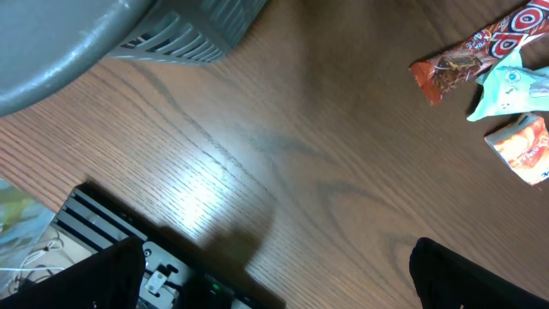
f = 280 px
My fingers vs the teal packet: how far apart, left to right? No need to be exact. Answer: Right: 25 centimeters
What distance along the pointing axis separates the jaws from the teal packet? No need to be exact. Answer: ~21 centimeters
